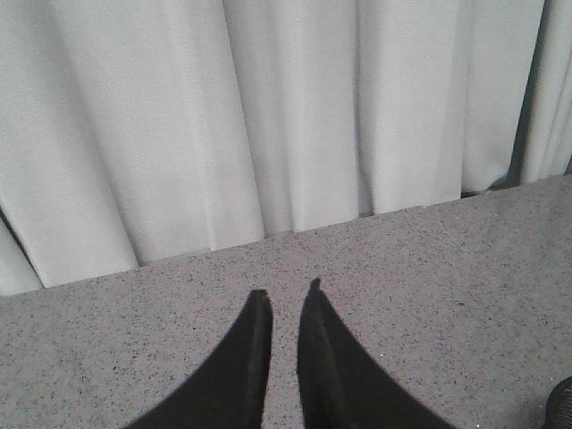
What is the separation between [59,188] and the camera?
1.456 feet

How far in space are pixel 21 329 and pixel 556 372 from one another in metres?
0.52

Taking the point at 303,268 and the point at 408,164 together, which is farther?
the point at 408,164

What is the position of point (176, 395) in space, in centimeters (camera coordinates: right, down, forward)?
(-1.7, 3.0, 6.7)

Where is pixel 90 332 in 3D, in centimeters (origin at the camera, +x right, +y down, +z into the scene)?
(-20.1, 13.9, 45.5)

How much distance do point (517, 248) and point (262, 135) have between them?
0.33 metres

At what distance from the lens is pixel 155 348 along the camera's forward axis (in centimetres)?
43.7

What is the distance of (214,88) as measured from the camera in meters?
0.43

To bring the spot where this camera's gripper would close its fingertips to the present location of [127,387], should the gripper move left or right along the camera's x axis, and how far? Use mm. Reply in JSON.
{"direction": "left", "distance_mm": 144}

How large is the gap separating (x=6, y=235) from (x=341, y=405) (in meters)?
0.50

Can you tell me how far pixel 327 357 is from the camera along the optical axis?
0.08 meters

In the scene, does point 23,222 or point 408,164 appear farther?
point 408,164

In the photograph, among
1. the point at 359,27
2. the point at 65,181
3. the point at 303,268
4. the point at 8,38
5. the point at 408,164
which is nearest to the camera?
the point at 8,38

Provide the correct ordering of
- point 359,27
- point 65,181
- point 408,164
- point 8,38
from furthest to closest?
point 408,164
point 359,27
point 65,181
point 8,38

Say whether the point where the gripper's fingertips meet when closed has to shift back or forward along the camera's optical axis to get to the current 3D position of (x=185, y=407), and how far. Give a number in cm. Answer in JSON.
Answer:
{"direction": "back", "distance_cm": 5.3}

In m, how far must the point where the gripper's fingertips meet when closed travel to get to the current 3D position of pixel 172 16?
0.34

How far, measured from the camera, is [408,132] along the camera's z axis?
53.3cm

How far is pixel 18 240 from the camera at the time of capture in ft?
1.57

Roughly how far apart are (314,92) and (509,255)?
0.980 feet

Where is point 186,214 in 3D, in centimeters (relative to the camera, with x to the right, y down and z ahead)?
(-12.4, 2.1, 54.5)

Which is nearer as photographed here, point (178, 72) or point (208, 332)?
point (178, 72)

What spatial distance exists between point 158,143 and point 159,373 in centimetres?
23.7

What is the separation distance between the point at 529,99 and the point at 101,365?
24.04 inches

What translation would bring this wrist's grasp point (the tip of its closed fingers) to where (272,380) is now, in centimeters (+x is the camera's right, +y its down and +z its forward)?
(-1.3, 13.4, 28.8)

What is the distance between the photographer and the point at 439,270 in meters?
0.51

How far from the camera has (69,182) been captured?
444 mm

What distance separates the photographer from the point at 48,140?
0.42 m
